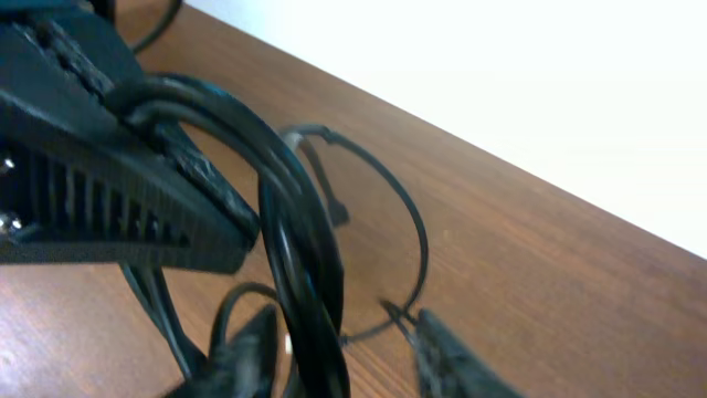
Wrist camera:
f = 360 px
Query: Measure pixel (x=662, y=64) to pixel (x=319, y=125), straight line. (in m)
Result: About 0.462 m
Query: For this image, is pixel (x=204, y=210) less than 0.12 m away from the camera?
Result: Yes
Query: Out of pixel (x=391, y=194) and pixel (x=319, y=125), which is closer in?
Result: Pixel (x=391, y=194)
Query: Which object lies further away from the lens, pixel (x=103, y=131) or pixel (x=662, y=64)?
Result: Pixel (x=662, y=64)
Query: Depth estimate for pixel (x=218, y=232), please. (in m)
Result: About 0.095 m
